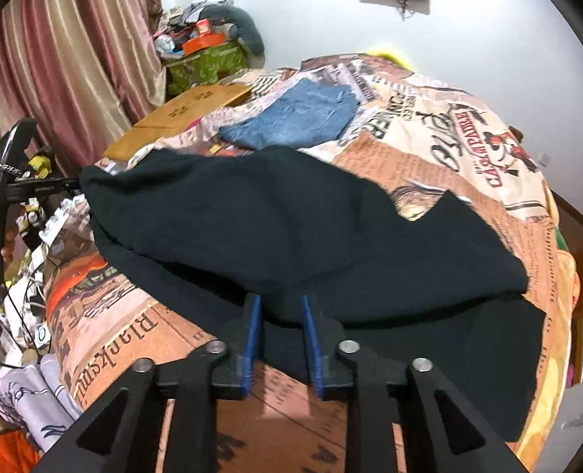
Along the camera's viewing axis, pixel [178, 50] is 112.1 centimetres out.
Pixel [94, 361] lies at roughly 10.1 centimetres from the camera.
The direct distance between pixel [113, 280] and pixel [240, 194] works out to 14.4 centimetres.
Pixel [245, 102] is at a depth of 82.2 centimetres.
